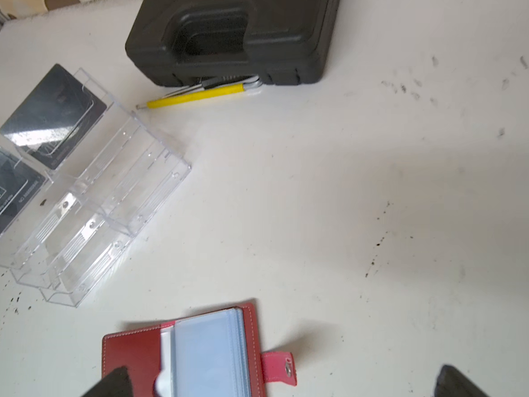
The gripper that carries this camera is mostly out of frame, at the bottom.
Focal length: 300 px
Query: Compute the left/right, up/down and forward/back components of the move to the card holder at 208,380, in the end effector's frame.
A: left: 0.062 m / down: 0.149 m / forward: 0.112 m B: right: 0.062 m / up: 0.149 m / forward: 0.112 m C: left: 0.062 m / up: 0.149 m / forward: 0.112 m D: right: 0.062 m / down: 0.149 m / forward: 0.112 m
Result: A
